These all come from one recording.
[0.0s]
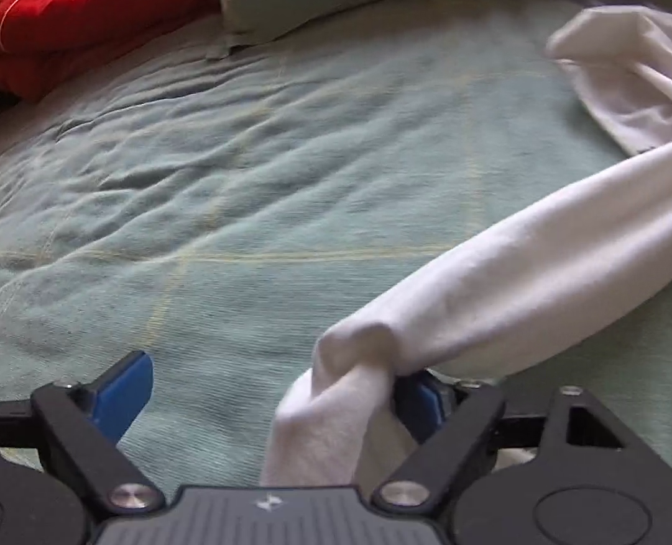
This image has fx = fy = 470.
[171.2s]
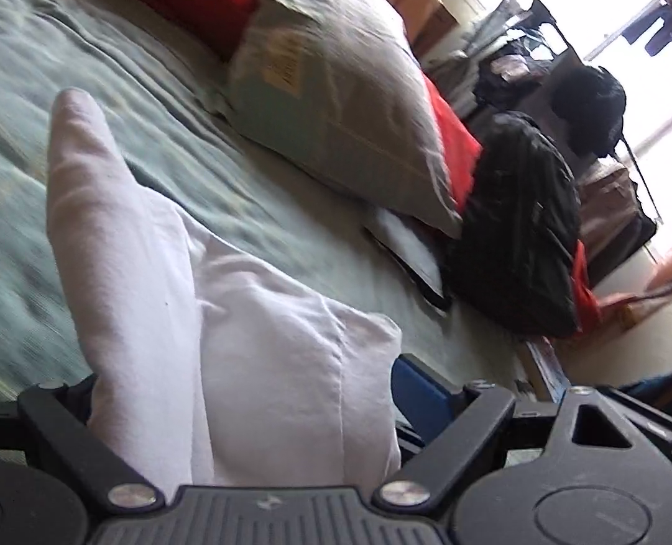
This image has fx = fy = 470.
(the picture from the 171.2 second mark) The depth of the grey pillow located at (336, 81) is 0.61 metres.
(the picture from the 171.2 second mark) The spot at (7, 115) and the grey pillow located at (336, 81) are 0.44 metres apart.
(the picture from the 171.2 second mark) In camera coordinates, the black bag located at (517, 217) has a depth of 0.75 metres.
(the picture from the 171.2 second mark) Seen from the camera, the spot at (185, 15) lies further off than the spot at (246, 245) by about 0.16 metres.
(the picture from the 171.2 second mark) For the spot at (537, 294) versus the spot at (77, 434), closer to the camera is the spot at (77, 434).
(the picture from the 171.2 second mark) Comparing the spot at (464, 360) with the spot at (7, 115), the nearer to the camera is the spot at (7, 115).
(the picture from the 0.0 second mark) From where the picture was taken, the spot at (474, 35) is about 0.33 metres away.
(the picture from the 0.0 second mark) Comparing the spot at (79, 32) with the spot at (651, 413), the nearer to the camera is the spot at (651, 413).
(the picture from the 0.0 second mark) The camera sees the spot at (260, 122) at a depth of 0.33 metres.
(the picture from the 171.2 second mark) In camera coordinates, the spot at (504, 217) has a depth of 0.76 metres.
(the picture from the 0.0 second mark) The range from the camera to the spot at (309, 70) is 0.37 metres.
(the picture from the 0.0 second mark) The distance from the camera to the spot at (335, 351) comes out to 0.13 metres.
